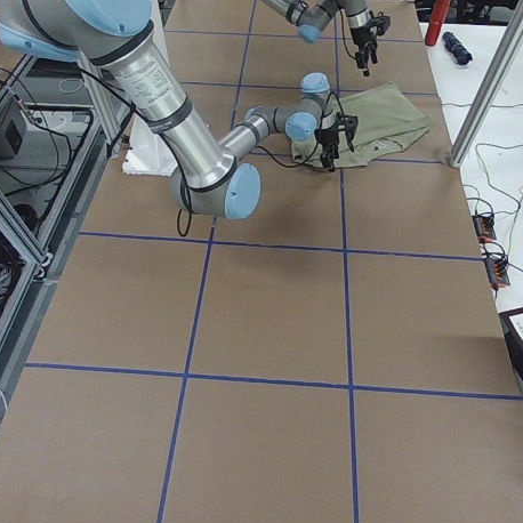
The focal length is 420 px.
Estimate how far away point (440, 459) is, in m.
0.916
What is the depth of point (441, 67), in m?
1.978
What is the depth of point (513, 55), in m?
1.104
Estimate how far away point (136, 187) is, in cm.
139.1
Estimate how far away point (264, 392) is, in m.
1.002
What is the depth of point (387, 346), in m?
1.070
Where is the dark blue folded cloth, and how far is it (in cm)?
(457, 48), 202.3 cm
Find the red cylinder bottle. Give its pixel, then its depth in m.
(441, 8), 1.951 m
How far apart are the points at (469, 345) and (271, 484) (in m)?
0.595
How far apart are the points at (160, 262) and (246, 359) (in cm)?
38.7
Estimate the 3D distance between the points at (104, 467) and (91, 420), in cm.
10.9
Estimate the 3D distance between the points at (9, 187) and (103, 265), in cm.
159.8
